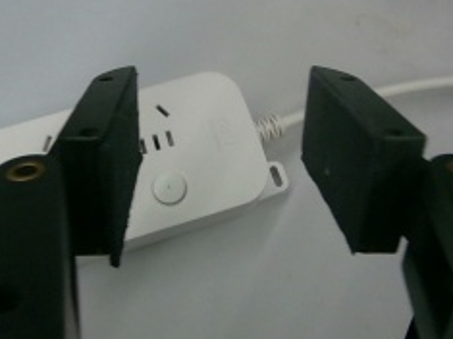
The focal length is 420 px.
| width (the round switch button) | 1.5 cm |
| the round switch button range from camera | 18.6 cm |
